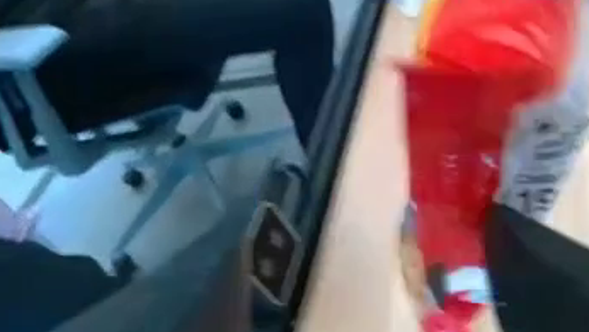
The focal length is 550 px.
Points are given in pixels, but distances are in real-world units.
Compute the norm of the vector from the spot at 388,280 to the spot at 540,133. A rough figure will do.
20 centimeters
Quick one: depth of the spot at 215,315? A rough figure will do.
8 centimeters
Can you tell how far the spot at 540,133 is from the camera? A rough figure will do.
11 centimeters
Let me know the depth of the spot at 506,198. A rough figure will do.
12 centimeters
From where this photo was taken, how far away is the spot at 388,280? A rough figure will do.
29 centimeters
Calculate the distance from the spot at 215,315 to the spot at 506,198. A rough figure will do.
7 centimeters
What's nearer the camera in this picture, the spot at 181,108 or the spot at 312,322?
The spot at 312,322
